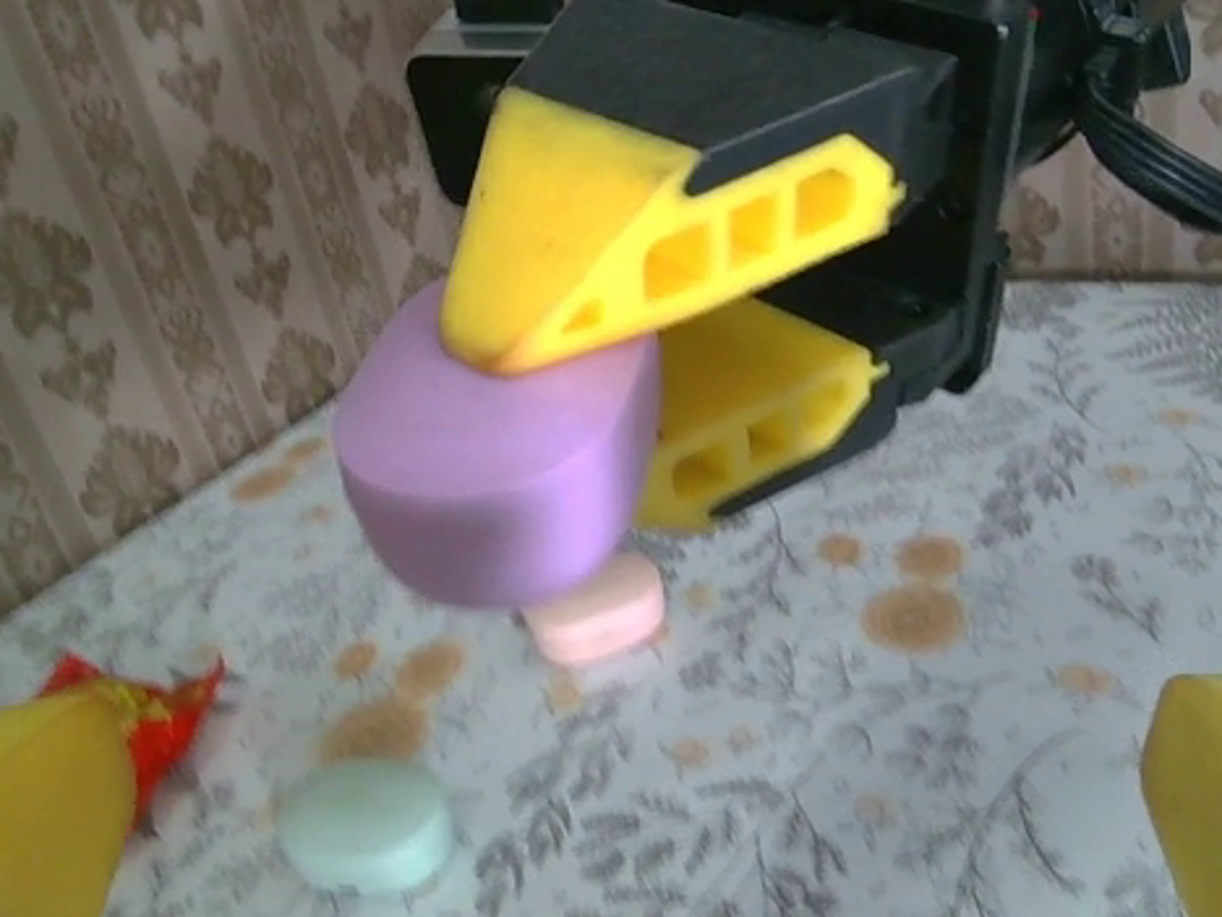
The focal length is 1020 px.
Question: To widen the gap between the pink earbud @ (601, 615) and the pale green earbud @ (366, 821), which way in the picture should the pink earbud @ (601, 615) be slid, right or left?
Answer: Right

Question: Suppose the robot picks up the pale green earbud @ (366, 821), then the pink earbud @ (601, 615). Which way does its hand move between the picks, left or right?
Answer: Right

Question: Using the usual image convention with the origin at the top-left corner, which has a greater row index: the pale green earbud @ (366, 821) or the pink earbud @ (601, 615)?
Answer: The pale green earbud

